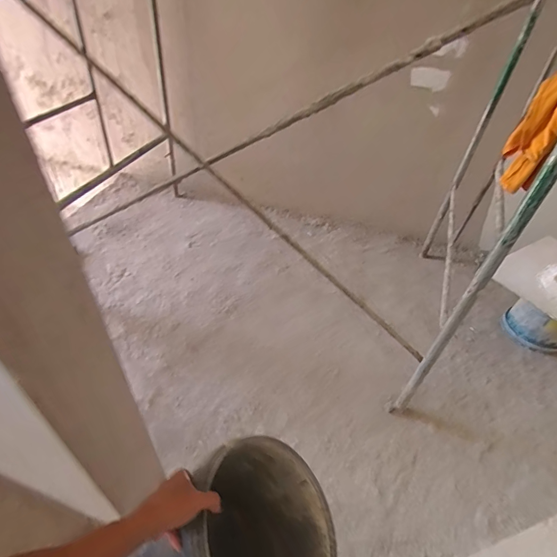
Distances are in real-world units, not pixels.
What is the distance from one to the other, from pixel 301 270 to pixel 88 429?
1.773 metres

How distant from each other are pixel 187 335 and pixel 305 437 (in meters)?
0.822

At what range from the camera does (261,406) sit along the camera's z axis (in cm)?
163.7

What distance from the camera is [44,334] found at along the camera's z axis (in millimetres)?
607

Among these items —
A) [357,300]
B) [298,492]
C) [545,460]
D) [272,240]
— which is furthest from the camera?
[272,240]

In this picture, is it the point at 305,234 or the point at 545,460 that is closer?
the point at 545,460

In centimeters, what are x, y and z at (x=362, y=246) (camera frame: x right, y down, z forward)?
(56.8, -19.6, 265.6)

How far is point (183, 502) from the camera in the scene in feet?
1.538

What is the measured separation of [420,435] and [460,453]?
0.547 ft

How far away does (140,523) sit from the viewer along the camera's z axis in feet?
1.403

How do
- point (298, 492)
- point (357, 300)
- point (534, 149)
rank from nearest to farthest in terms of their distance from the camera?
point (298, 492) < point (534, 149) < point (357, 300)

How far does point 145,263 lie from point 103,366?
70.83 inches

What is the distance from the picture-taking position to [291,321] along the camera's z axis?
6.781 feet

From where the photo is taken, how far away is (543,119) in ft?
3.183

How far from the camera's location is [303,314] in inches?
83.16

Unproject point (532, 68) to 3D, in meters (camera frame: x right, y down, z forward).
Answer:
(1.169, -0.951, 1.953)

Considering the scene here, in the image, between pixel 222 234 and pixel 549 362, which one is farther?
pixel 222 234

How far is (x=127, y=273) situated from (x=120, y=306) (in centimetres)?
33.3

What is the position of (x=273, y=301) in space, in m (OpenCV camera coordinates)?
(-0.037, 0.148, 2.187)

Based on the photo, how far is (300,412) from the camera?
5.322ft

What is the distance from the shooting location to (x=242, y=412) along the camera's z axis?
1.600 meters

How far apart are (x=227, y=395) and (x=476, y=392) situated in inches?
47.44

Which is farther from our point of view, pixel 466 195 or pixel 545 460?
pixel 466 195
